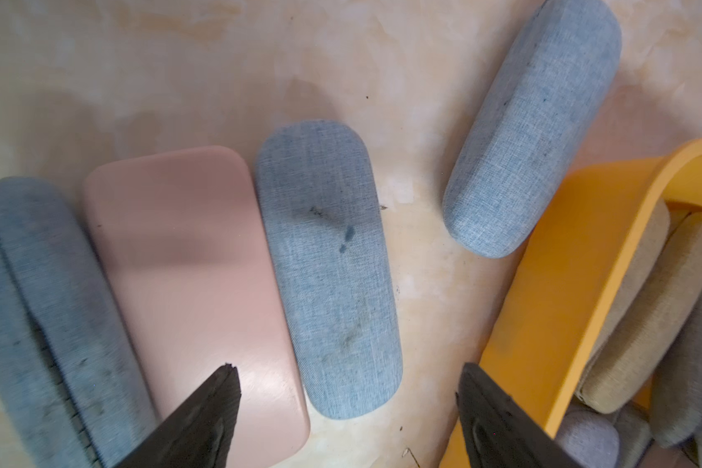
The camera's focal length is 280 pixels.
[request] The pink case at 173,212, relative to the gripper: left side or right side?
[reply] left
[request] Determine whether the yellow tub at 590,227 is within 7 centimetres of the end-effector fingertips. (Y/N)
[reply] N
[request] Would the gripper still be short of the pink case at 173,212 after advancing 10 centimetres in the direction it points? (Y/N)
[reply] N
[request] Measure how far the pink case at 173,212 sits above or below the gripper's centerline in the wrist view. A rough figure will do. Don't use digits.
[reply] up: four centimetres
